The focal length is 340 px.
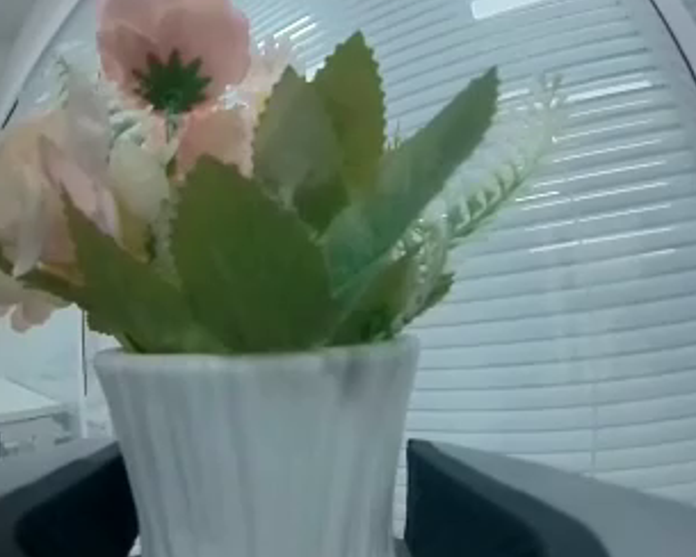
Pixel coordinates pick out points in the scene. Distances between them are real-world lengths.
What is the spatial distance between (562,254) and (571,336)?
78 mm

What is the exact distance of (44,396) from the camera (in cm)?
77.0

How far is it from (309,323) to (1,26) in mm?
3568

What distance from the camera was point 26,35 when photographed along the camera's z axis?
4.485 feet

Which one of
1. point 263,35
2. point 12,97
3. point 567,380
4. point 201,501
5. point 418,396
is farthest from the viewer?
point 12,97

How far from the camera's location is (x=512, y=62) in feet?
1.128

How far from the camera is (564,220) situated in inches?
12.80

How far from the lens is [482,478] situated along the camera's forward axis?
6.8 centimetres

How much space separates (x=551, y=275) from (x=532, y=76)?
20.9 centimetres

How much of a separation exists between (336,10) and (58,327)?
3.358ft

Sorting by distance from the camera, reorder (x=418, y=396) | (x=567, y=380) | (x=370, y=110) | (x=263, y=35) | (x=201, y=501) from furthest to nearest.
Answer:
(x=263, y=35) > (x=418, y=396) > (x=567, y=380) > (x=370, y=110) > (x=201, y=501)

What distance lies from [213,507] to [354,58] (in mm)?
100

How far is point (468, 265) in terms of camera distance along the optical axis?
1.195ft

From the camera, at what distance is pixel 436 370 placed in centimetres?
37.4

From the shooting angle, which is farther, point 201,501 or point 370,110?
point 370,110

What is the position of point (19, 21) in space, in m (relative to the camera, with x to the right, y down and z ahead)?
(-2.417, -2.069, 1.501)

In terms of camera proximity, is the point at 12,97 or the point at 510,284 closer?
the point at 510,284

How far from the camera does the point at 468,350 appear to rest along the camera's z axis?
361mm

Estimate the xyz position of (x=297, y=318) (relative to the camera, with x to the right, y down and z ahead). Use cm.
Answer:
(-0.9, 0.7, 6.1)

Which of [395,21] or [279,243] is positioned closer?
[279,243]

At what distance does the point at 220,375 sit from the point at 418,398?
363mm

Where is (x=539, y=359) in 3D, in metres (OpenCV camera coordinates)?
(0.191, 0.078, 0.332)

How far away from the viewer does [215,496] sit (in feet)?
0.175
